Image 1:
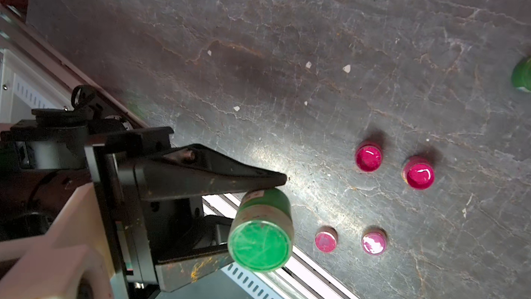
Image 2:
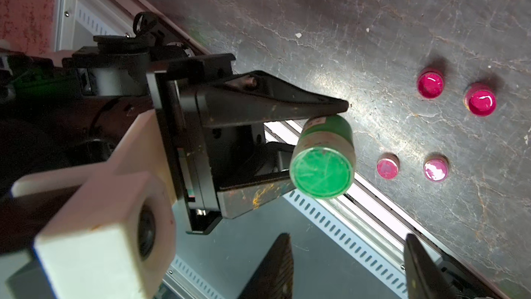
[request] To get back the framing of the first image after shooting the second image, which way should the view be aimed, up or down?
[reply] up
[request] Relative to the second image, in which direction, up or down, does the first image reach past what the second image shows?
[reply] up
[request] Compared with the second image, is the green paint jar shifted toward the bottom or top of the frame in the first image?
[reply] bottom
